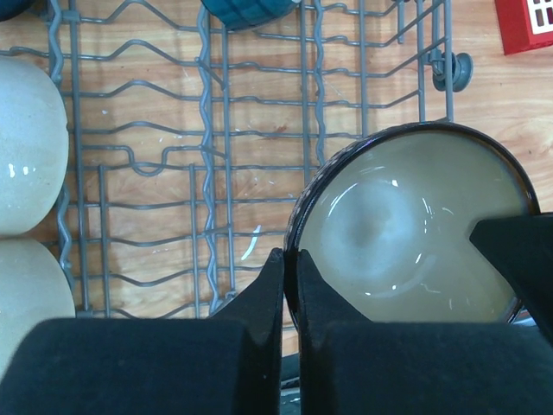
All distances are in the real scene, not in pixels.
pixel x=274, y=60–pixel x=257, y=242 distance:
16.2 centimeters.
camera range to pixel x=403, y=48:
36.1 centimeters.
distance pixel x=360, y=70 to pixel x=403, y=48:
5.3 centimeters.
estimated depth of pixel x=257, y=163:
33.3 centimeters.
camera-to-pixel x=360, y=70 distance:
35.0 centimeters.
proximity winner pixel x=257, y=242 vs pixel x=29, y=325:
Pixel x=29, y=325.
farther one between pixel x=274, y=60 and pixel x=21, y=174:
Pixel x=274, y=60.
